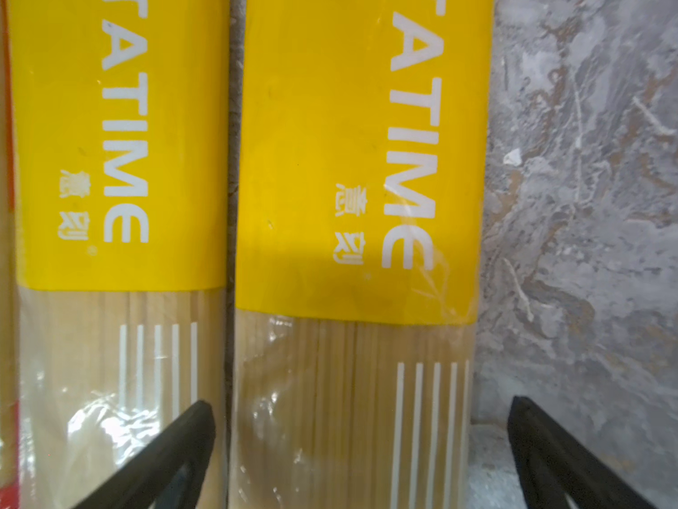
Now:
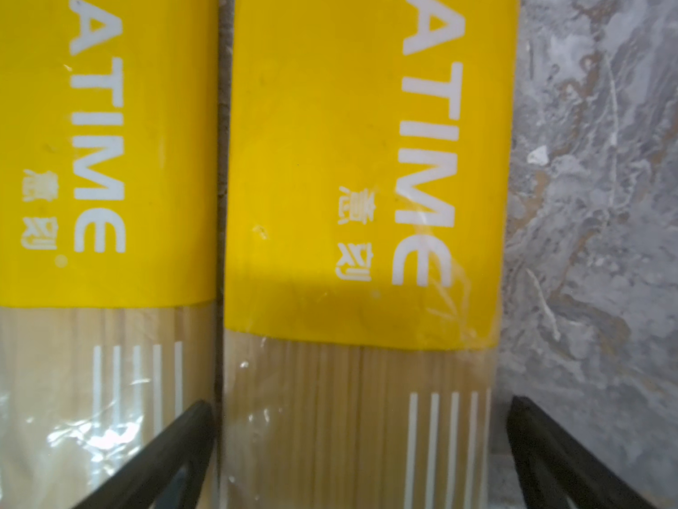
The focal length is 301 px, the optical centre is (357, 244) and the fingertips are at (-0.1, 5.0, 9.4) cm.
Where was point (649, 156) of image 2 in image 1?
[609, 157]
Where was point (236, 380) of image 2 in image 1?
[246, 355]
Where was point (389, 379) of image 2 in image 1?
[380, 351]
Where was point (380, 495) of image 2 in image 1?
[372, 452]
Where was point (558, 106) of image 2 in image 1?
[529, 114]
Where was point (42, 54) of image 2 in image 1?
[78, 70]
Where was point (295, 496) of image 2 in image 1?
[298, 453]
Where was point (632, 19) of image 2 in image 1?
[593, 38]
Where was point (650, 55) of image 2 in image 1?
[609, 69]
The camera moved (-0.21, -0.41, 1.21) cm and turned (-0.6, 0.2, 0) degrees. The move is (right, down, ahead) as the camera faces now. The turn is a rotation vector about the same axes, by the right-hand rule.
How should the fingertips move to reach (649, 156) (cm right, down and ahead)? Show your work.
Same point in image 1: (609, 157)
Lens distortion: small
With the camera's turn undone = (609, 157) rotated by (0.6, -0.2, 0) degrees = (608, 154)
Disparity in x = 608 − 649 = -41 px
Pixels from centre = 608 − 357 = 251 px
Depth = (focal length × move right − pixels from centre × move ahead) ÷ disparity = (301 × (-0.21) − 251 × 1.21) ÷ (-41) = (-63.21 − 303.71) ÷ (-41) = -366.92 ÷ (-41) = 8.9 cm
Right of the camera ≈ 8.8 cm
Down from the camera ≈ -2.5 cm
Offset = (right, down, depth) − fingertips = (8.8, -2.5, 8.9) − (-0.1, 5.0, 9.4) = (8.9, -7.5, -0.5) cm
Would closing now pinch that exact spot? no
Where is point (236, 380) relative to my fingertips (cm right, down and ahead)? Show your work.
Same point in image 1: (246, 355)
Lens distortion: small
With the camera's turn undone = (246, 355) rotated by (0.6, -0.2, 0) degrees = (245, 352)
Disparity in y = 352 − 380 = -28 px
Pixels from centre = 352 − 244 = 108 px
Depth = (focal length × move down − pixels from centre × move ahead) ÷ disparity = (301 × (-0.41) − 108 × 1.21) ÷ (-28) = (-123.41 − 130.68) ÷ (-28) = -254.09 ÷ (-28) = 9.1 cm
Right of the camera ≈ -3.6 cm
Down from the camera ≈ 3.8 cm
Offset = (right, down, depth) − fingertips = (-3.6, 3.8, 9.1) − (-0.1, 5.0, 9.4) = (-3.5, -1.2, -0.3) cm
Would closing now pinch that exact spot? maybe
